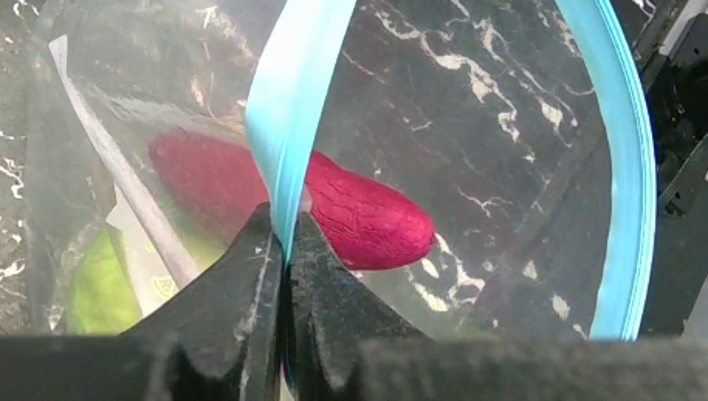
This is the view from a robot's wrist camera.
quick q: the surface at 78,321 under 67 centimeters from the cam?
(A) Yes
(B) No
A
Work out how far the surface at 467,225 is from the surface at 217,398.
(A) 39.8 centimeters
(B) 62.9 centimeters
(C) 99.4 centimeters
A
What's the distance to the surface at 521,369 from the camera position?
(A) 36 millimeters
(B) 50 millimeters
A
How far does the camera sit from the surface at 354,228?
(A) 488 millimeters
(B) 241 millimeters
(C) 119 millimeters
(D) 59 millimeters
B
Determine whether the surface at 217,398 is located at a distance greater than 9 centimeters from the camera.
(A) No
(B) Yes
A
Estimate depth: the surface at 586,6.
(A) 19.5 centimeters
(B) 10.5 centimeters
A
